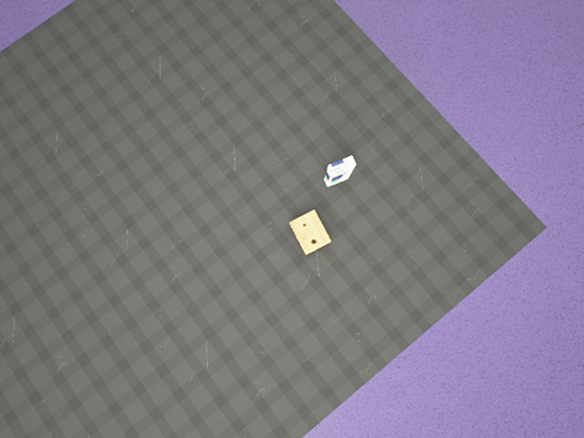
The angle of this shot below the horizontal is 82°.
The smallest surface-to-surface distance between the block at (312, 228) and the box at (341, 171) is 5.1 centimetres.
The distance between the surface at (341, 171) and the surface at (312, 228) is 10.8 centimetres.
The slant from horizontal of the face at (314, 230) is 0°.
